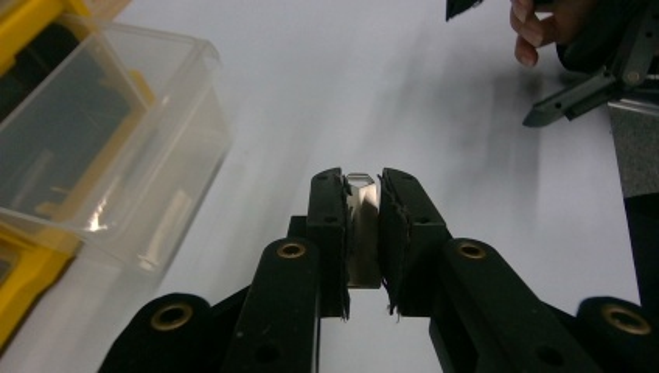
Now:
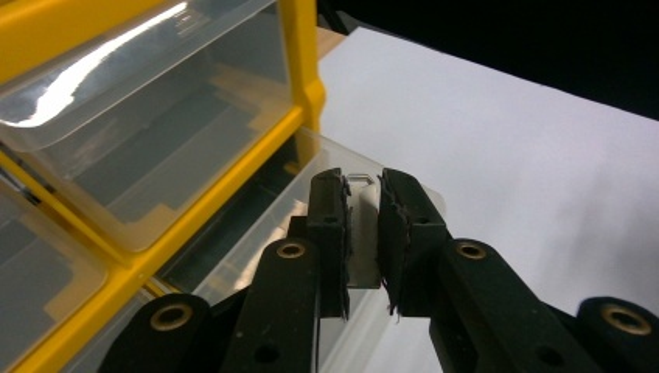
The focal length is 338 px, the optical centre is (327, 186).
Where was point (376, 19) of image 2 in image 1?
out of view
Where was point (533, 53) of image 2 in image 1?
out of view
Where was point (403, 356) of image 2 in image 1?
[253, 221]
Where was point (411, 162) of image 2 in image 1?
[249, 60]
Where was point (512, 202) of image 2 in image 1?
[345, 71]
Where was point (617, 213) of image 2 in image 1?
[436, 58]
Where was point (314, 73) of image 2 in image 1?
out of view
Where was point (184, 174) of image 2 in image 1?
out of view
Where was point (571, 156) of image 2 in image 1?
[396, 21]
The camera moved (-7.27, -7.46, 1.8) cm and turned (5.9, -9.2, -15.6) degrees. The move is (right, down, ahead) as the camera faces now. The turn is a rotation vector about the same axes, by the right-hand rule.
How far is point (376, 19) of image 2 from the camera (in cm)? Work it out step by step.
Same point in image 1: out of view, so can't triangulate
Depth by eye ≈ 50.9 cm
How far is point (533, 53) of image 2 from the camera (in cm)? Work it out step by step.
Same point in image 1: out of view, so can't triangulate
Depth by eye ≈ 41.1 cm
